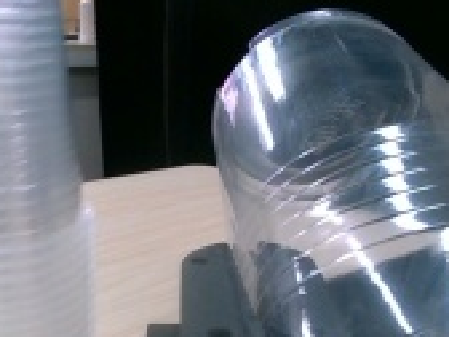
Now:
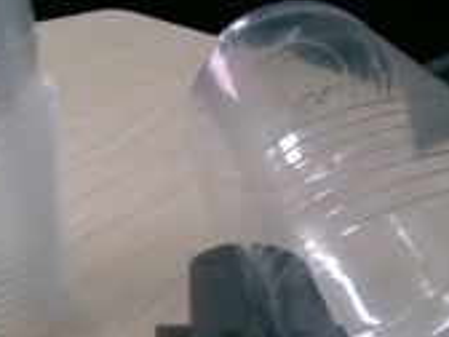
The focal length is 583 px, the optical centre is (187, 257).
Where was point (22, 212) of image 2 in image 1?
[55, 329]
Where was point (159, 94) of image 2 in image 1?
[227, 240]
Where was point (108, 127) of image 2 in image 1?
[173, 267]
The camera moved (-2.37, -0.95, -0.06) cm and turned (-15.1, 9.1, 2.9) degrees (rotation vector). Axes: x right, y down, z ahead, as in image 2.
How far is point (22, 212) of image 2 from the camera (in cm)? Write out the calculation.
Match in image 1: (55, 329)
Lens distortion: small
With the camera's turn undone = (55, 329) rotated by (15.1, -9.1, -2.9) degrees = (-47, 183)
Disparity in x = -47 - 22 = -69 px
Pixels from centre = -47 - 187 = -234 px
Depth = (focal length × move right - pixels from centre × move ahead) / disparity = (583 × (-2.37) - (-234) × (-0.06)) / (-69) = (-1381.71 - 14.04) / (-69) = -1395.75 / (-69) = 20.2 cm
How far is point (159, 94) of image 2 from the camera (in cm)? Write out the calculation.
Match in image 1: (227, 240)
Lens distortion: small
With the camera's turn undone = (227, 240) rotated by (15.1, -9.1, -2.9) degrees = (128, 81)
Disparity in x = 128 - 159 = -31 px
Pixels from centre = 128 - 187 = -59 px
Depth = (focal length × move right - pixels from centre × move ahead) / disparity = (583 × (-2.37) - (-59) × (-0.06)) / (-31) = (-1381.71 - 3.54) / (-31) = -1385.25 / (-31) = 44.7 cm
